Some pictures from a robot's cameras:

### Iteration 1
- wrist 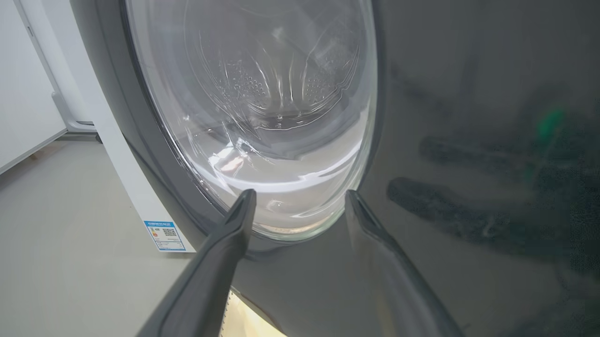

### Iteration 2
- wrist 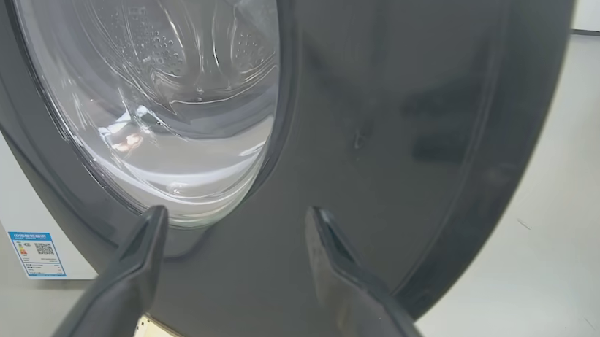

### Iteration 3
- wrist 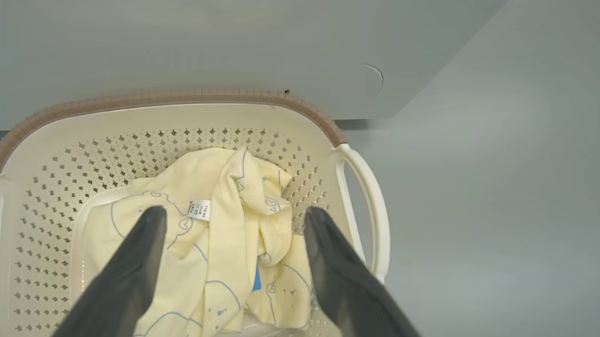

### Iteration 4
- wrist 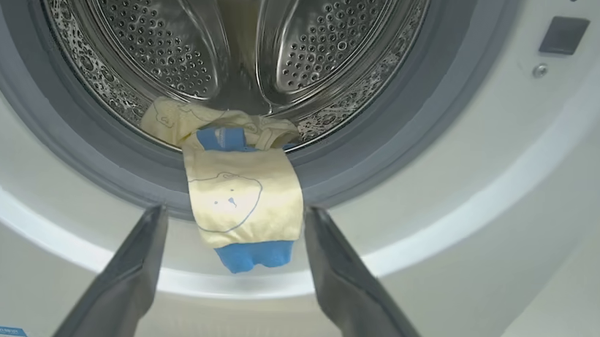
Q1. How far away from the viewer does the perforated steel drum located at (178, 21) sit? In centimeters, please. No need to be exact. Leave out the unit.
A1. 51

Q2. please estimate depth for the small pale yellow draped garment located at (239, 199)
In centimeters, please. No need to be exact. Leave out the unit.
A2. 28

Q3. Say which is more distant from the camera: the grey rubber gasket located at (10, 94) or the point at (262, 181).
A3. point at (262, 181)

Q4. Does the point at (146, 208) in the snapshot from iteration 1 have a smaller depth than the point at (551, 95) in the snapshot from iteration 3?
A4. yes

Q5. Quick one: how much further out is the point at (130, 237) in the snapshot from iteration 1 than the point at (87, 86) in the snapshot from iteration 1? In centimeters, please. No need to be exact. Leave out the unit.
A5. 29

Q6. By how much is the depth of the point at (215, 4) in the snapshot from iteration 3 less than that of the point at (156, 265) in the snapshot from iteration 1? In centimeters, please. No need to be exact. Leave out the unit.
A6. 30

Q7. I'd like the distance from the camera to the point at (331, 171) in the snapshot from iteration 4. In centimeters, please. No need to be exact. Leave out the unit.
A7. 28

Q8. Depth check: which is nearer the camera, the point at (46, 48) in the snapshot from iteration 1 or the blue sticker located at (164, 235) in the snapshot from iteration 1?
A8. blue sticker located at (164, 235) in the snapshot from iteration 1

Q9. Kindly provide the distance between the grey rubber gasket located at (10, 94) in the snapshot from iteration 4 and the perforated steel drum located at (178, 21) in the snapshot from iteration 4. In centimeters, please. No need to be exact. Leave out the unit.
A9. 35

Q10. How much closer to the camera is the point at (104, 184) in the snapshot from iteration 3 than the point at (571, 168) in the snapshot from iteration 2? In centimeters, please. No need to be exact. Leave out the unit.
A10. 83

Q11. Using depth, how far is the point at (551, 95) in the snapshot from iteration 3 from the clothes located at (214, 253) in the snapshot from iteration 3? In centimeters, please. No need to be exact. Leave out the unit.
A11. 58

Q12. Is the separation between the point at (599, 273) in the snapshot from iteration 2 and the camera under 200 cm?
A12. yes

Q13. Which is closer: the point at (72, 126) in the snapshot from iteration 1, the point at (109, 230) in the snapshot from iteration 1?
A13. point at (109, 230) in the snapshot from iteration 1

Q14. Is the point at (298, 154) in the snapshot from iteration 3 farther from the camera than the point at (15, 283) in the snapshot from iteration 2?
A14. no

